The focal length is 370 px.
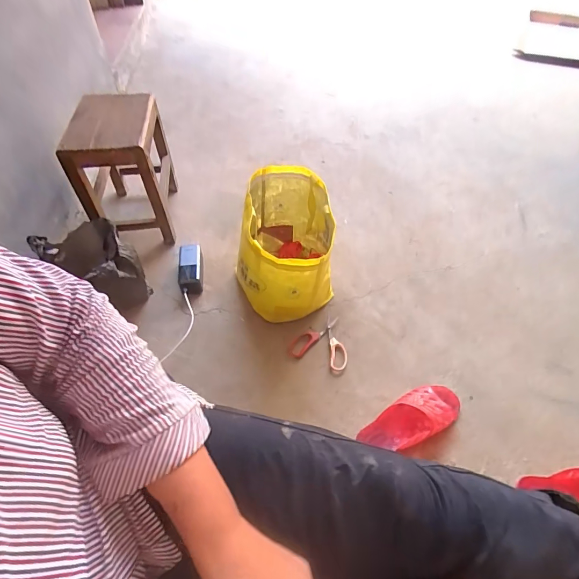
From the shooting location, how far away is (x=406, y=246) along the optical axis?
1.06 m

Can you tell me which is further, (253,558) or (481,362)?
(481,362)

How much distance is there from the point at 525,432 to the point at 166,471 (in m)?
0.76

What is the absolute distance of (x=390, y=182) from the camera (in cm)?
135.0

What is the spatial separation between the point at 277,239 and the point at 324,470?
712 millimetres

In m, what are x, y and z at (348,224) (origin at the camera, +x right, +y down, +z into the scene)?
(0.182, -0.201, 1.140)

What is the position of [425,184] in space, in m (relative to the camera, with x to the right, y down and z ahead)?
(0.505, -0.389, 1.374)

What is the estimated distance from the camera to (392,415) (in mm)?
742

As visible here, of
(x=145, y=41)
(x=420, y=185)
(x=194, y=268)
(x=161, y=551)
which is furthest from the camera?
(x=145, y=41)

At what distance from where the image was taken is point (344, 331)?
894mm

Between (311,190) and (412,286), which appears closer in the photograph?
(311,190)

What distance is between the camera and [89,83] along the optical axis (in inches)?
50.62

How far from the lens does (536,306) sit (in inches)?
36.66

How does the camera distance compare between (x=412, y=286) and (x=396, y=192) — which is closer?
(x=412, y=286)

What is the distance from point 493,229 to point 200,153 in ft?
3.46

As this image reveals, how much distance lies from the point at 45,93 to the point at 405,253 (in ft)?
3.62

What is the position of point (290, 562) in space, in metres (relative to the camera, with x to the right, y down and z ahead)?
(0.001, 0.231, 0.313)

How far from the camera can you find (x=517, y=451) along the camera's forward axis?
2.412 ft

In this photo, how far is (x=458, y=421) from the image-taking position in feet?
2.49

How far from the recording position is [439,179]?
4.472 ft

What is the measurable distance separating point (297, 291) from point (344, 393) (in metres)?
0.24

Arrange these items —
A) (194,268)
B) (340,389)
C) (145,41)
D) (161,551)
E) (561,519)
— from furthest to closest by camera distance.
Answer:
(145,41)
(194,268)
(340,389)
(561,519)
(161,551)

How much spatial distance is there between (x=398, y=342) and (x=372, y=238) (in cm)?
35.1
